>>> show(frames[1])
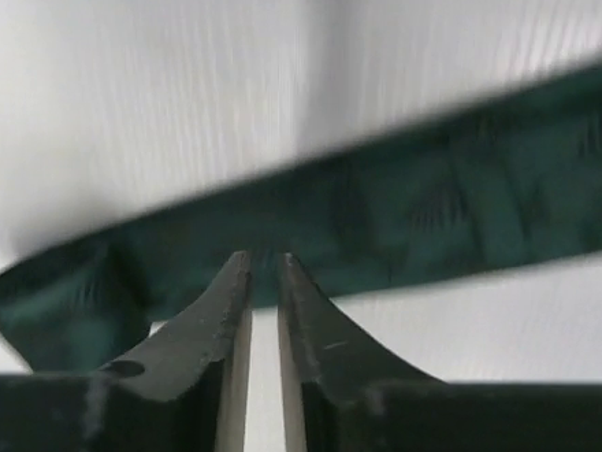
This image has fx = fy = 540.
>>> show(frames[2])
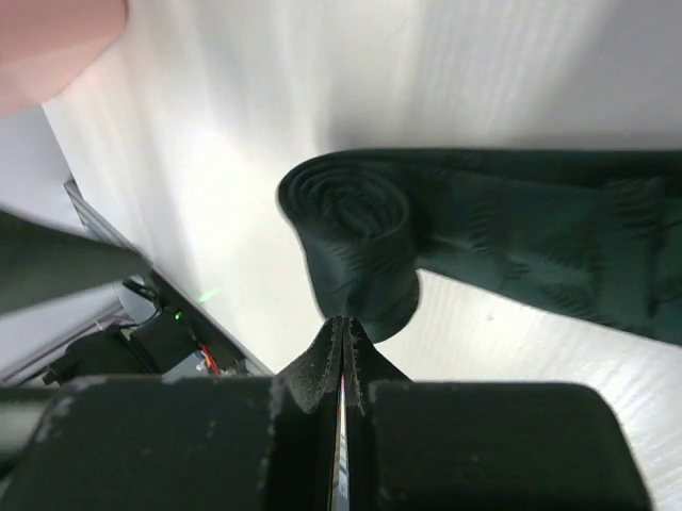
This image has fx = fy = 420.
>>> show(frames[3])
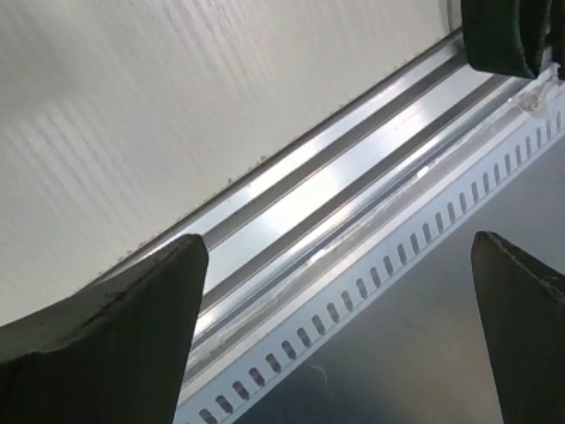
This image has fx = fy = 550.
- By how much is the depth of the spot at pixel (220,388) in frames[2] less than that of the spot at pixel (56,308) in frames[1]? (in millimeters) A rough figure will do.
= 190
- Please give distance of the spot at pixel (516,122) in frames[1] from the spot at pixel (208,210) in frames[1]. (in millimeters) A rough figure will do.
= 123
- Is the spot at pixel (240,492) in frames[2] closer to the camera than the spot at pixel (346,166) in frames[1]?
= yep
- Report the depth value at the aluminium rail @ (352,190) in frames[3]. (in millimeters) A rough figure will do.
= 294
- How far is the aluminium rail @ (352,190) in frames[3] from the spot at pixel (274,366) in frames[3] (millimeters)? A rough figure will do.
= 110
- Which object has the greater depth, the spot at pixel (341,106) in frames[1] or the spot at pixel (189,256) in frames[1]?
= spot at pixel (189,256) in frames[1]
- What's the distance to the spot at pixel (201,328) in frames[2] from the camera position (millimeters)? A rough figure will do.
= 509
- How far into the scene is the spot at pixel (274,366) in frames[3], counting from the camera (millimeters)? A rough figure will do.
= 319
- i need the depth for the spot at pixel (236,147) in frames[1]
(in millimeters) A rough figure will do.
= 216
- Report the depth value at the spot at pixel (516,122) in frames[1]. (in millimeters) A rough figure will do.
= 195
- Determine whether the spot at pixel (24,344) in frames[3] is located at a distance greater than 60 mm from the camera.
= yep
